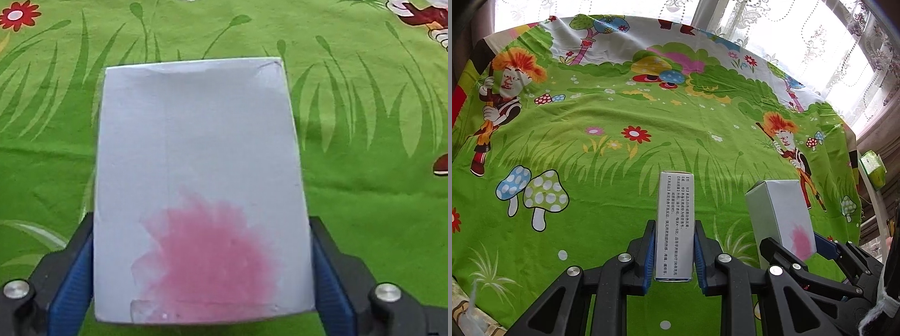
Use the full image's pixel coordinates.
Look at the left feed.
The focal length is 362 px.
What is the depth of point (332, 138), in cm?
18.0
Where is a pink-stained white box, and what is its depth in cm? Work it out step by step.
Position in the image: (199, 188)
Edges: (94, 198), (303, 186)
Span in pixels = sqrt((303 - 94)^2 + (198 - 186)^2) = 209 px
Actual span ≈ 6.5 cm
Distance = focal length * actual span / span in pixels = 362 * 6.5 / 209 = 11.3 cm
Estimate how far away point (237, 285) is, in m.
0.096
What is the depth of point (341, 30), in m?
0.222
